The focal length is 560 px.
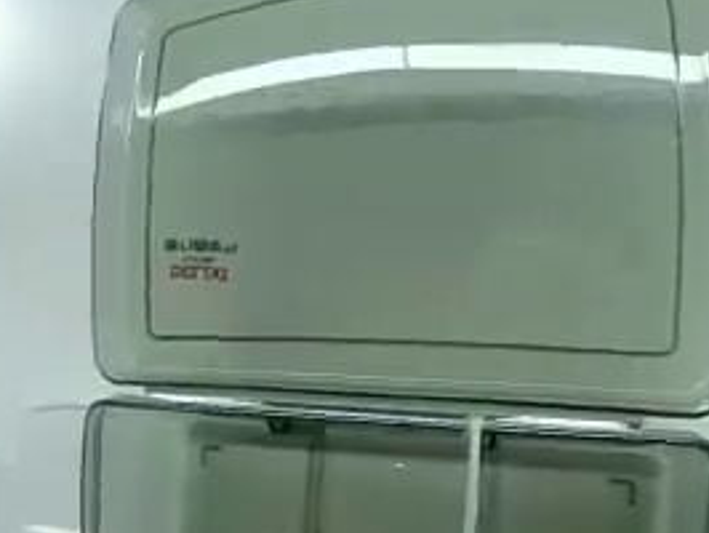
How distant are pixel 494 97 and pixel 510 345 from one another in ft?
0.19

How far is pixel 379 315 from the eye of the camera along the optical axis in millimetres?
134

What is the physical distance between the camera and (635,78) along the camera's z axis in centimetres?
11.5

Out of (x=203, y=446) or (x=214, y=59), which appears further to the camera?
(x=203, y=446)

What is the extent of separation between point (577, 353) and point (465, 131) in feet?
0.19

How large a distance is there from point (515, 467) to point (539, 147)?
0.288 ft

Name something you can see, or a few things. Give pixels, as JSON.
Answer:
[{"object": "divider", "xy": [465, 531]}]

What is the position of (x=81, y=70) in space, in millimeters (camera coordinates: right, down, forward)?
(-153, -117, 277)

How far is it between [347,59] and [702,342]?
0.11 metres

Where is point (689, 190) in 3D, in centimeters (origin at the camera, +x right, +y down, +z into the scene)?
(7.3, -2.1, 10.9)

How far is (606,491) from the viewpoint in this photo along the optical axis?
5.36 inches

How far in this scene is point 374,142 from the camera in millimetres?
136

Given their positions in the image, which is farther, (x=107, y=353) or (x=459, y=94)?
(x=107, y=353)

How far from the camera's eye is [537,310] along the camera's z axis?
4.79 inches

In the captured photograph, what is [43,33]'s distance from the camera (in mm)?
313

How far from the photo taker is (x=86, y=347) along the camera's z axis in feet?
0.70

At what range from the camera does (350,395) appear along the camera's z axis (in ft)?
0.42
